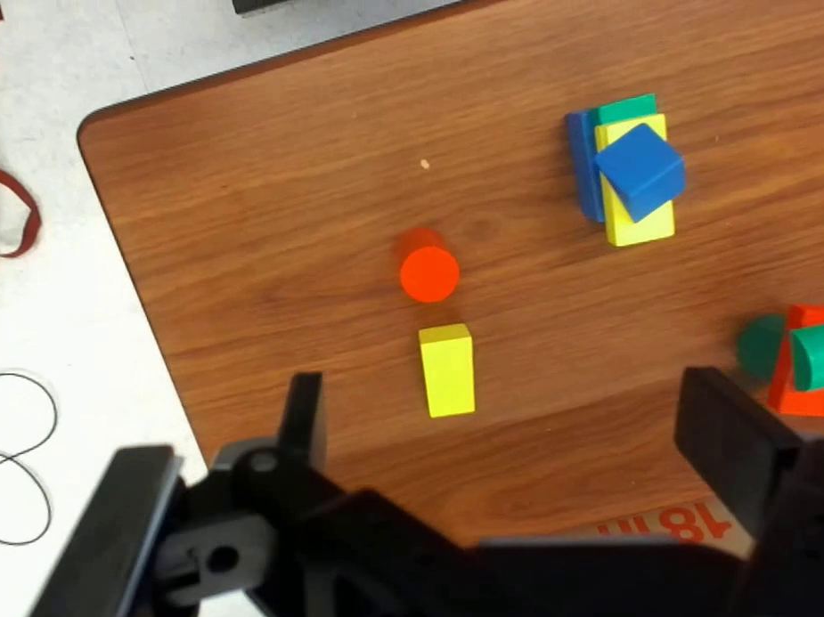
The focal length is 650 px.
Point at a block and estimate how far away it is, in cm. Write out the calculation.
Pixel: (447, 341)
Opposite edges: (424, 373), (472, 367)
Span in the image = √((472 - 424)² + (373 - 367)²) = 48 px
Physical span ≈ 2.9 cm
Distance from the camera = focal length · physical span / span in the image = 650 · 2.9 / 48 = 39.3 cm
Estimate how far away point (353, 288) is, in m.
0.399
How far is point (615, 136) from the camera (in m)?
0.316
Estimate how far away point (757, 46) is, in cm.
35.1
